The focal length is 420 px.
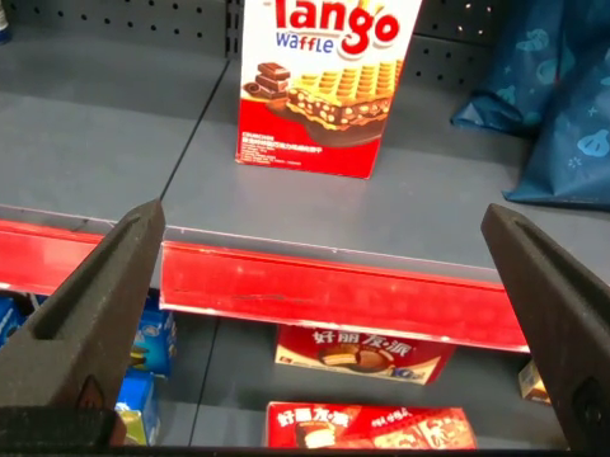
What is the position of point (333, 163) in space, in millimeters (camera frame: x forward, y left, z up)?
(323, -22, 51)

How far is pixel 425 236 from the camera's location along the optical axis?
11.09 inches

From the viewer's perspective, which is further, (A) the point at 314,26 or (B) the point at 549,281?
(A) the point at 314,26

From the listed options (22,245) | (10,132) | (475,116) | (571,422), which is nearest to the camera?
(571,422)

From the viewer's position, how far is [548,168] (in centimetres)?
32.3

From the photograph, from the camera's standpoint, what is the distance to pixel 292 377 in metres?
0.659

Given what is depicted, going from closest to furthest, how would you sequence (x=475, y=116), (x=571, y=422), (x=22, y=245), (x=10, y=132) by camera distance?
(x=571, y=422) → (x=22, y=245) → (x=10, y=132) → (x=475, y=116)

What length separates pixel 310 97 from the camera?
286 mm

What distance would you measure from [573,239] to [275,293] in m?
0.221

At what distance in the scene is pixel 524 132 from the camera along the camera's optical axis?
1.414ft

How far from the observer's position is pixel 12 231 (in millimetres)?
228

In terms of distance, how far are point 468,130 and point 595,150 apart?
142 millimetres

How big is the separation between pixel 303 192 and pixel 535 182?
0.188 m

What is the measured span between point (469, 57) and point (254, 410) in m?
0.555

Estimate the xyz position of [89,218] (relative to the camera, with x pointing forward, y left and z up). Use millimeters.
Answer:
(238, 125, 5)

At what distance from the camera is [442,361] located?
658 mm

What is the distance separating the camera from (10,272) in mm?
237

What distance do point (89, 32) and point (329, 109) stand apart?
0.335m

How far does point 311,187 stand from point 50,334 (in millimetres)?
244

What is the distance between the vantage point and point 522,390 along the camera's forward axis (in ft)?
2.331

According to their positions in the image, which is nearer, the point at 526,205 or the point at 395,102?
the point at 526,205

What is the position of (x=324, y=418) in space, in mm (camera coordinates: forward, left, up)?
(504, -24, -232)

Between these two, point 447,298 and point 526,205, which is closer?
point 447,298
